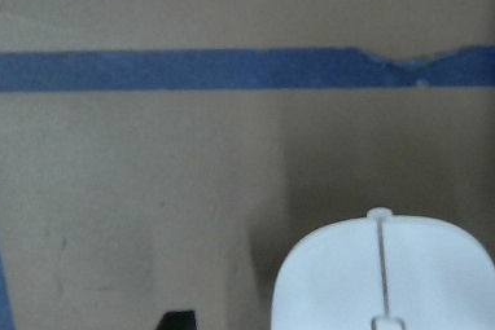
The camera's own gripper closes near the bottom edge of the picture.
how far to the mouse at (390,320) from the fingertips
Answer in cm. Approximately 2.3 centimeters.
